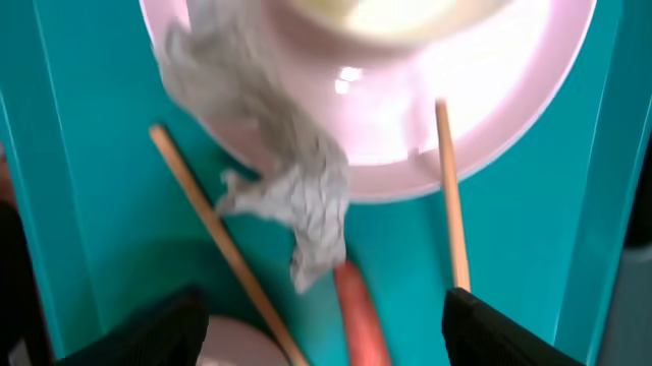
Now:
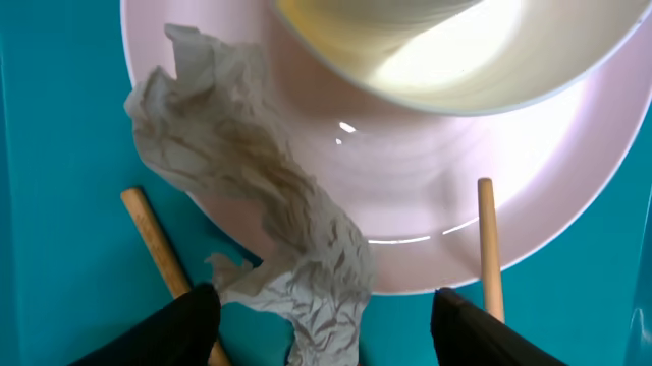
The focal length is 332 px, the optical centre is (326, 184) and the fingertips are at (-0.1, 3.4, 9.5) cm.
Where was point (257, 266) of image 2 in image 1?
[260, 178]
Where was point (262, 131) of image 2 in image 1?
[257, 69]
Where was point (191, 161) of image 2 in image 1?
[204, 92]
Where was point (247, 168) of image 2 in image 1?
[249, 99]
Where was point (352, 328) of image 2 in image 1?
[338, 225]
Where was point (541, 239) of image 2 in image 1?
[492, 151]
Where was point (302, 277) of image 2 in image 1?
[296, 186]
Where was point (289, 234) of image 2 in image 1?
[280, 144]
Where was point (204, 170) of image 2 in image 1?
[214, 98]
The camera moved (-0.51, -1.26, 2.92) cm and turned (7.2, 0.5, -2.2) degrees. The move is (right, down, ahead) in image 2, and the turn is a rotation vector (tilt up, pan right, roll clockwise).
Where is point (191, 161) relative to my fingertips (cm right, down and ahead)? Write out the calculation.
Match in image 1: (204, 92)
Lens distortion: small
Corrected for the turn = (204, 92) rotated by (-7.2, -0.5, 2.2) degrees = (207, 131)
Shift in y = 131 - 161 = -30 px
Pixels from centre = 131 - 184 = -53 px
Depth = (focal length · move down - pixels from centre · move ahead) / shift = (332 · (-1.26) - (-53) · 2.92) / (-30) = (-418.32 - (-154.76)) / (-30) = -263.56 / (-30) = 8.8 cm
Right of the camera = (x - centre x) · depth / focal length = (191 - 326) · 8.8 / 332 = -3.6 cm
Down from the camera = (y - centre y) · depth / focal length = (161 - 184) · 8.8 / 332 = -0.6 cm
Offset = (right, down, depth) - fingertips = (-3.6, -0.6, 8.8) - (-0.1, 3.4, 9.5) = (-3.5, -4.0, -0.7) cm
Is that point where the fingertips would close? no
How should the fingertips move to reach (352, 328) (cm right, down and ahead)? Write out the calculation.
Match in image 1: (338, 225)
Lens distortion: small
Corrected for the turn = (338, 225) rotated by (-7.2, -0.5, 2.2) degrees = (333, 269)
Shift in y = 269 - 328 = -59 px
Pixels from centre = 269 - 184 = 85 px
Depth = (focal length · move down - pixels from centre · move ahead) / shift = (332 · (-1.26) - 85 · 2.92) / (-59) = (-418.32 - 248.2) / (-59) = -666.52 / (-59) = 11.3 cm
Right of the camera = (x - centre x) · depth / focal length = (352 - 326) · 11.3 / 332 = 0.9 cm
Down from the camera = (y - centre y) · depth / focal length = (328 - 184) · 11.3 / 332 = 4.9 cm
Offset = (right, down, depth) - fingertips = (0.9, 4.9, 11.3) - (-0.1, 3.4, 9.5) = (1.0, 1.5, 1.8) cm
Is that point where the fingertips would close? no
